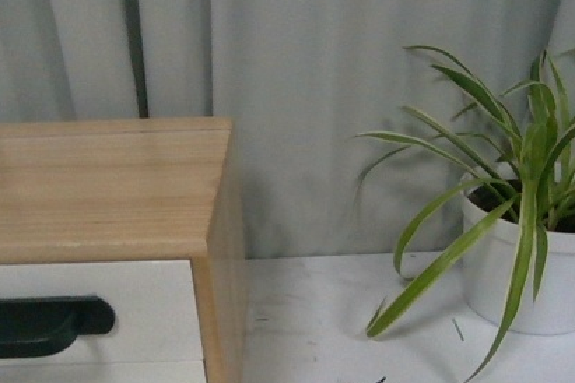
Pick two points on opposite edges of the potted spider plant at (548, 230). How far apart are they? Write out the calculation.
Actual span ≈ 28.1 cm
Edges: (548, 53), (548, 333)
Apparent span = 333 - 53 = 280 px
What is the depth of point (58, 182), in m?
0.407
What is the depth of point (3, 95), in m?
0.560
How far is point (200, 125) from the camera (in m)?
0.525
